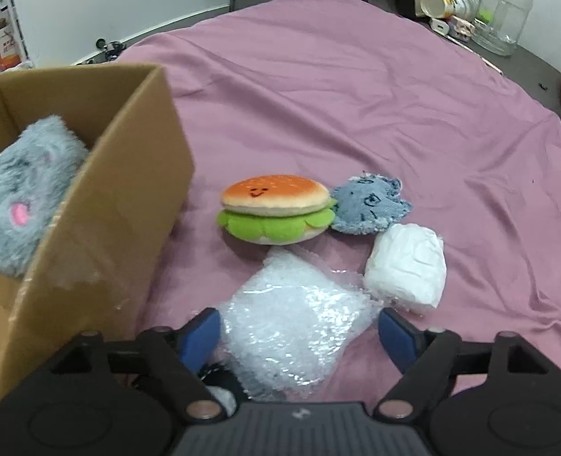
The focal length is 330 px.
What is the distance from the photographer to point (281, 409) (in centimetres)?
5.9

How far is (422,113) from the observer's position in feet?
0.911

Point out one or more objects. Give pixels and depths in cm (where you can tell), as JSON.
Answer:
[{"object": "cardboard box", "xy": [127, 188], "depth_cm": 12.3}, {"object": "clear bubble-wrap bag", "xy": [295, 330]}, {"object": "plush hamburger", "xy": [277, 208], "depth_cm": 15.5}, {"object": "blue-grey fuzzy toy", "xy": [368, 205], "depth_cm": 18.1}, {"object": "grey furry plush", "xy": [17, 202]}]

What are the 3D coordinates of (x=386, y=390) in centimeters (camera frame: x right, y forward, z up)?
(5.3, 14.6, -8.3)

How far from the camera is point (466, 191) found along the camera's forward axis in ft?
0.743

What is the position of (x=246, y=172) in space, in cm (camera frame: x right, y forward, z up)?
(-2.3, 22.1, 3.8)

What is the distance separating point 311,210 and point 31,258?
142 millimetres

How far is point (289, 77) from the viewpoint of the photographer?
0.284m

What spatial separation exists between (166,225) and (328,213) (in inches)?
3.35

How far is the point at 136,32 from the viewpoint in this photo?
3.556 ft

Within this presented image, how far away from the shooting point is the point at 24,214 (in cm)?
12.4

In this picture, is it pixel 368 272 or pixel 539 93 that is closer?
pixel 368 272

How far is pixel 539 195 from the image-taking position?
0.771 feet

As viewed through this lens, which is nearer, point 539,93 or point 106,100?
point 106,100

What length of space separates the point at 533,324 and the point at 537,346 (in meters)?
0.015

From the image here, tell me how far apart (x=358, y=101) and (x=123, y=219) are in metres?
0.231

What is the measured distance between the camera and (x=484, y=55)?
0.497 m
